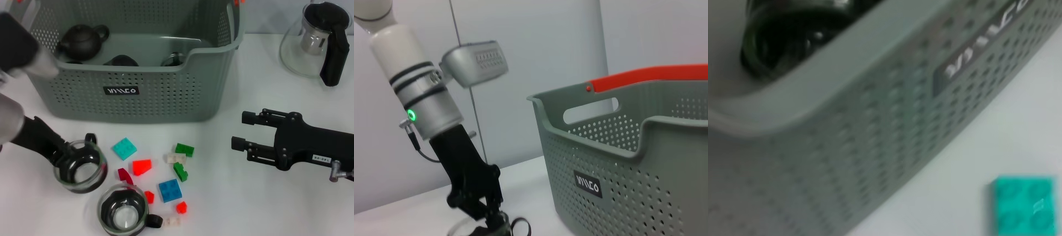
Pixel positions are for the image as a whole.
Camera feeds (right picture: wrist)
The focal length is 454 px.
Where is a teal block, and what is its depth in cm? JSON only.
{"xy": [1024, 207], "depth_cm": 24.3}
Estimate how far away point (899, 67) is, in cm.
13.0
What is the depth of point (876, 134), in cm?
15.5
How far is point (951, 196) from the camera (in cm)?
25.5
